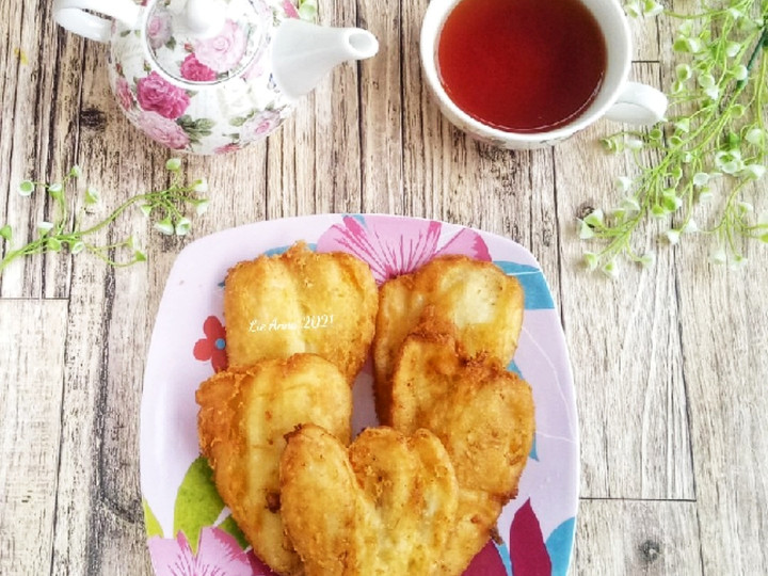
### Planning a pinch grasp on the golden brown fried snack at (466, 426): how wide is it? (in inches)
About 2.4 in

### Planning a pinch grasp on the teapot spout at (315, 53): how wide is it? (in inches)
About 1.0 in

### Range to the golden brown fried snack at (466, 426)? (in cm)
About 57.6 cm

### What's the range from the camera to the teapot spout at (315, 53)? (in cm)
About 55.9 cm

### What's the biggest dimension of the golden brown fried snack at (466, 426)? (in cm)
About 10.3 cm

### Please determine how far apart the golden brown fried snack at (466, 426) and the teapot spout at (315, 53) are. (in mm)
About 180 mm

